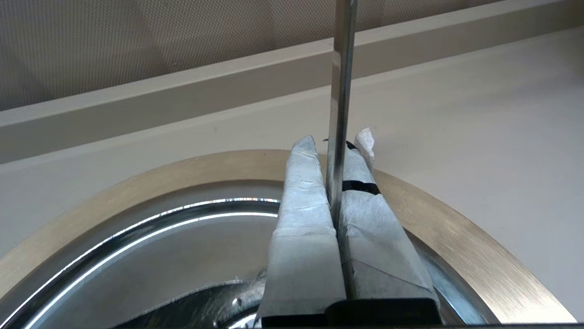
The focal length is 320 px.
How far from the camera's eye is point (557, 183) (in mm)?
166

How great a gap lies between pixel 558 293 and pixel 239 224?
14.7 centimetres

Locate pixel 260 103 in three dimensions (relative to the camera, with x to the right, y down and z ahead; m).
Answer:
(-0.021, -0.042, 0.218)

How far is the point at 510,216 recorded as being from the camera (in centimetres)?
15.6

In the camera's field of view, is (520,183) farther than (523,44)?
No

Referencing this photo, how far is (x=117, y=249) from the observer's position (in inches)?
5.82

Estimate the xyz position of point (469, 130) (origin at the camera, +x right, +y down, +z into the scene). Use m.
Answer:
(0.111, -0.021, 0.190)

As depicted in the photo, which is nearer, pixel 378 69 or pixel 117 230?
pixel 117 230

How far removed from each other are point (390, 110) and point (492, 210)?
8.5 cm

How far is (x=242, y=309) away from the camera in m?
0.132

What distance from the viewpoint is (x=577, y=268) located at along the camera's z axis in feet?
0.458

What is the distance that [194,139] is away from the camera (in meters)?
0.201

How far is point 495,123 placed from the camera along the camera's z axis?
193 millimetres

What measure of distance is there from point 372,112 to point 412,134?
0.099ft

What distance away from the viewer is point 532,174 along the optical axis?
17.0 cm

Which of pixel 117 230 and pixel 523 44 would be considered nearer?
pixel 117 230

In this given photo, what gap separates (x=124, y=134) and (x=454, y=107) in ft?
0.711
